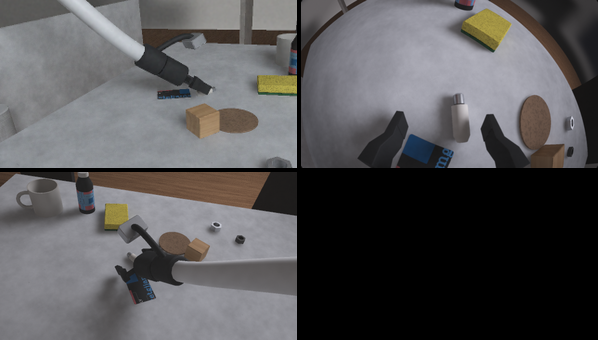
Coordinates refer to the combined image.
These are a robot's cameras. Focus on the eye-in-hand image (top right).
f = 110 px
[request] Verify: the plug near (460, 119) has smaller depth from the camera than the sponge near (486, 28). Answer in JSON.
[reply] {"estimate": true}
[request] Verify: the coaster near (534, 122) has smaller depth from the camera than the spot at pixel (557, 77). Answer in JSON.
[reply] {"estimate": true}
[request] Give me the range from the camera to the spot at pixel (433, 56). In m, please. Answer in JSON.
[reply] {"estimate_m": 0.147}
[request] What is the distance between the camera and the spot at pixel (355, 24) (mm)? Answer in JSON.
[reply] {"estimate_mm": 164}
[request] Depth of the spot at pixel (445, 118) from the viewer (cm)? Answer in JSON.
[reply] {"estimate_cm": 11.7}
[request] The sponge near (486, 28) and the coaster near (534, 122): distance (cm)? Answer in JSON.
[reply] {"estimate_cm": 17.6}
